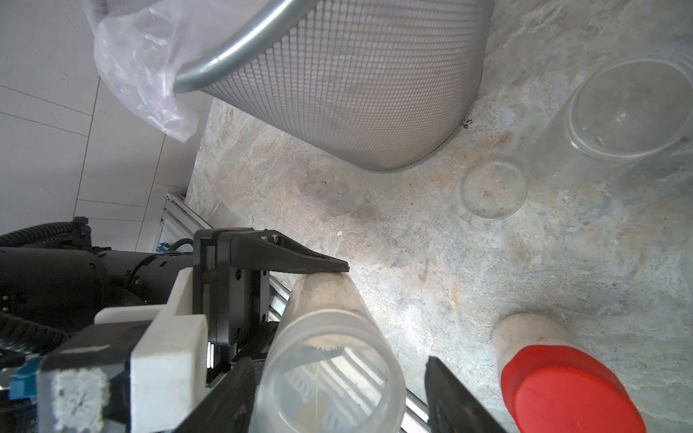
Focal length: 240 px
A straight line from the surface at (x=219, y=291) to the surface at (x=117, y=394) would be 78mm long.
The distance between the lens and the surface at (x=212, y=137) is 559mm.
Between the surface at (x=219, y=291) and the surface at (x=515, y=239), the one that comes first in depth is the surface at (x=219, y=291).
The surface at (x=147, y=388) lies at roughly 87mm from the camera.
